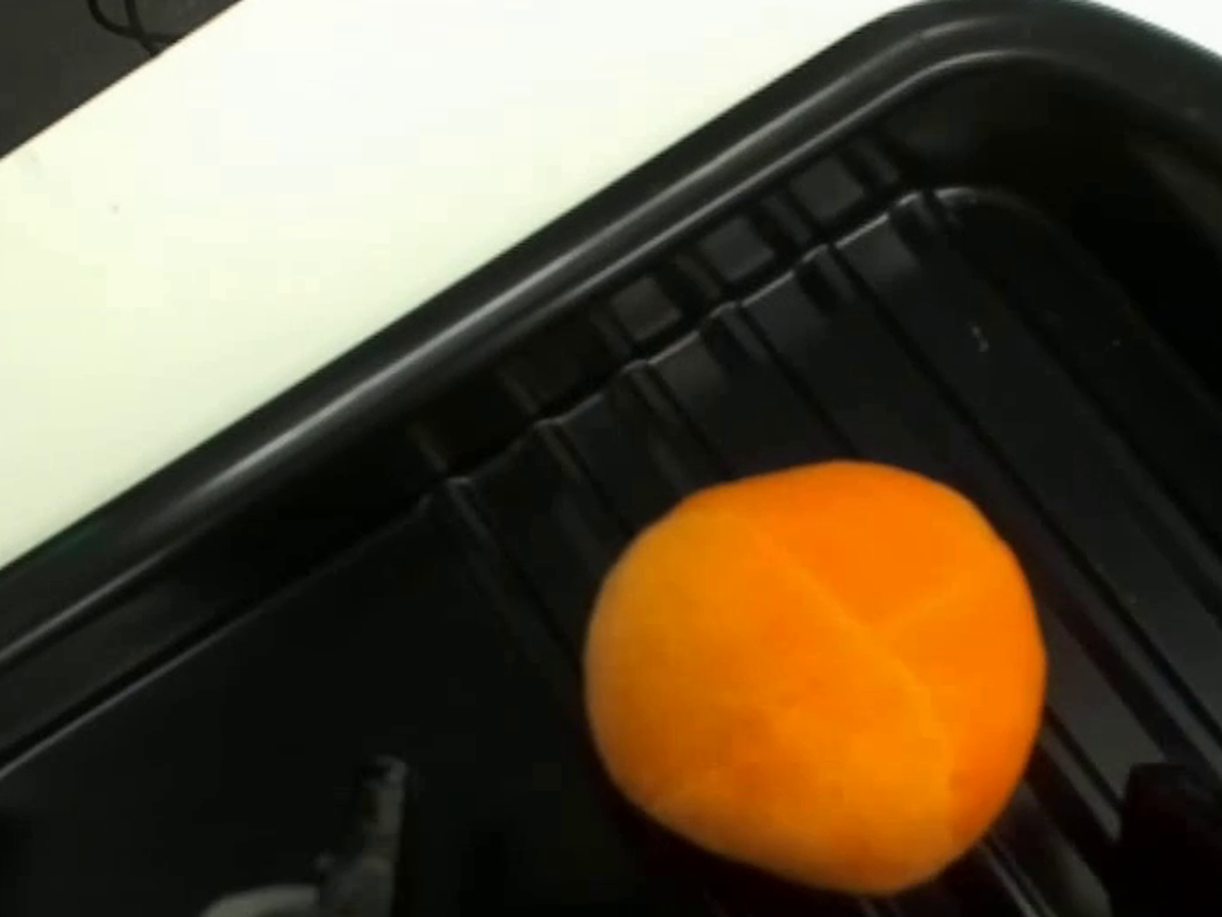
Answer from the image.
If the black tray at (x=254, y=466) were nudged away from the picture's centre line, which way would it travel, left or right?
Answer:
left
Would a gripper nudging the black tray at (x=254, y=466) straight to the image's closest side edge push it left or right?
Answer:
left
